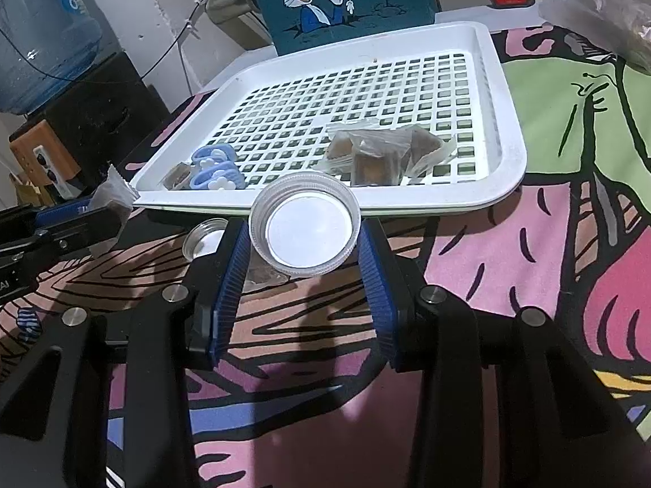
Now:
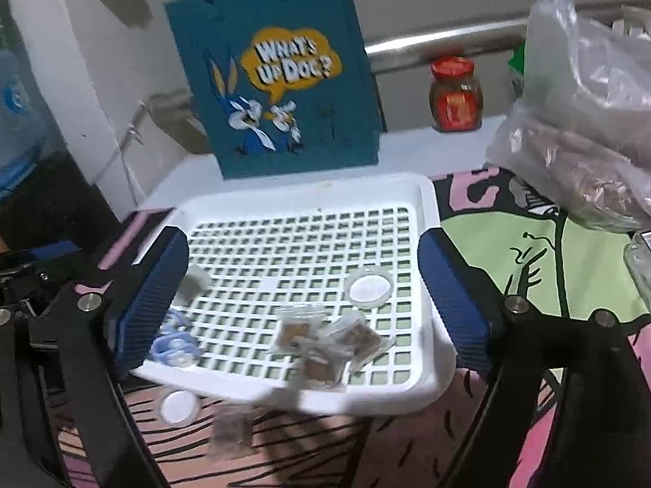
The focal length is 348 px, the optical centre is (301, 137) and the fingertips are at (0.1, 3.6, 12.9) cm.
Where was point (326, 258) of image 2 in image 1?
[381, 94]
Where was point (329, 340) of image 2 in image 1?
[383, 135]
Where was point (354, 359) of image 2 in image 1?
[412, 163]
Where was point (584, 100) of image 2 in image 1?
out of view
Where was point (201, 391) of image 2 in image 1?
[241, 207]
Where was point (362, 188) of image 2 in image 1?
[416, 36]
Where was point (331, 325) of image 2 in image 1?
[385, 131]
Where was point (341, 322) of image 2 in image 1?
[396, 129]
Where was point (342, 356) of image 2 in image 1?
[397, 149]
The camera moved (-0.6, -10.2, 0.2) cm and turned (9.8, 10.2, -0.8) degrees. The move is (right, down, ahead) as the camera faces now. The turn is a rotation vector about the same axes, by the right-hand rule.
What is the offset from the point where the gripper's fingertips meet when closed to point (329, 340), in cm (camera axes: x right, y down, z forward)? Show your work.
Match in image 1: (383, 135)
Lens distortion: too large to triangulate
Estimated depth ≈ 20.2 cm
Right of the camera ≈ 1.9 cm
Down from the camera ≈ 13.5 cm
From the fingertips = (right, down, depth) - fingertips = (1.9, 13.5, 20.2) - (0.1, 3.6, 12.9) = (1.8, 9.9, 7.3) cm
Would closing now pinch that exact spot? no
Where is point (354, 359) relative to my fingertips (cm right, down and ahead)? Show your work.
Match in image 1: (412, 163)
Lens distortion: too large to triangulate
Estimated depth ≈ 20.0 cm
Right of the camera ≈ 3.6 cm
Down from the camera ≈ 15.1 cm
From the fingertips = (right, down, depth) - fingertips = (3.6, 15.1, 20.0) - (0.1, 3.6, 12.9) = (3.5, 11.5, 7.1) cm
Would closing now pinch that exact spot? no
